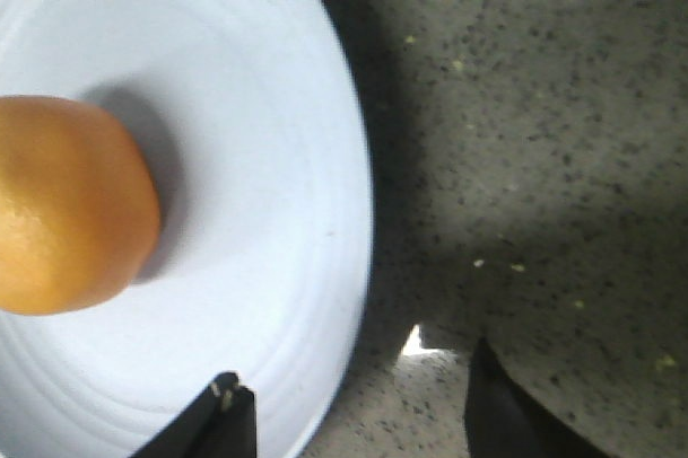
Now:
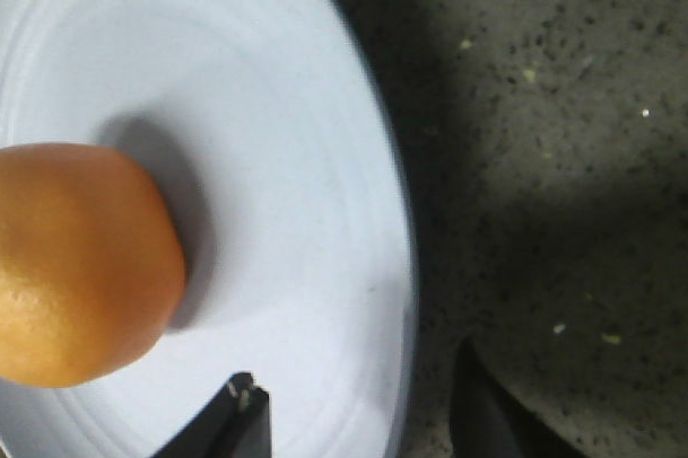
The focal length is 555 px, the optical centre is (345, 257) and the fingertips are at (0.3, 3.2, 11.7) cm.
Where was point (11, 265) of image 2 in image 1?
[15, 187]
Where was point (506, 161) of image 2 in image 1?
[440, 131]
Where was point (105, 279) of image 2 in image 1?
[99, 208]
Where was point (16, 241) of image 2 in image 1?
[20, 167]
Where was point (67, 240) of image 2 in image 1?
[68, 170]
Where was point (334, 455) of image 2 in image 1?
[291, 380]
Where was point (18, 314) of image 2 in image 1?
[18, 230]
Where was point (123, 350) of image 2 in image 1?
[103, 283]
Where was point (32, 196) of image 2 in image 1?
[35, 133]
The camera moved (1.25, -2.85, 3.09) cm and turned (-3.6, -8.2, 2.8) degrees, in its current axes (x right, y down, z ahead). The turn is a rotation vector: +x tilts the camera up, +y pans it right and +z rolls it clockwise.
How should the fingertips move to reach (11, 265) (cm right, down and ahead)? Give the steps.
In image 1: (15, 187)
Lens distortion: small
Without the rotation = (15, 187) rotated by (3.6, 8.2, -2.8) degrees = (109, 171)
Parallax in x = 109 - 11 = 98 px
Pixels from centre = 109 - 345 = -236 px
Depth = (focal length · move right - pixels from centre · move ahead) / parallax = (555 · 1.25 - (-236) · 3.09) / 98 = (693.75 - (-729.24)) / 98 = 1422.99 / 98 = 14.5 cm
Right of the camera = (x - centre x) · depth / focal length = (11 - 345) · 14.5 / 555 = -8.7 cm
Down from the camera = (y - centre y) · depth / focal length = (265 - 257) · 14.5 / 555 = 0.2 cm
Offset = (right, down, depth) - fingertips = (-8.7, 0.2, 14.5) - (0.3, 3.2, 11.7) = (-9.0, -3.0, 2.8) cm
Between the fingers? no
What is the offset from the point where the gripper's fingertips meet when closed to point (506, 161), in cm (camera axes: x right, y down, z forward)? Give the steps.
In image 1: (440, 131)
Lens distortion: small
Without the rotation = (440, 131) rotated by (3.6, 8.2, -2.8) degrees = (519, 82)
Parallax in y = 82 - 161 = -79 px
Pixels from centre = 82 - 257 = -175 px
Depth = (focal length · move down - pixels from centre · move ahead) / parallax = (555 · (-2.85) - (-175) · 3.09) / (-79) = (-1581.75 - (-540.75)) / (-79) = -1041 / (-79) = 13.2 cm
Right of the camera = (x - centre x) · depth / focal length = (506 - 345) · 13.2 / 555 = 3.8 cm
Down from the camera = (y - centre y) · depth / focal length = (161 - 257) · 13.2 / 555 = -2.3 cm
Offset = (right, down, depth) - fingertips = (3.8, -2.3, 13.2) - (0.3, 3.2, 11.7) = (3.5, -5.5, 1.5) cm
Between the fingers? no
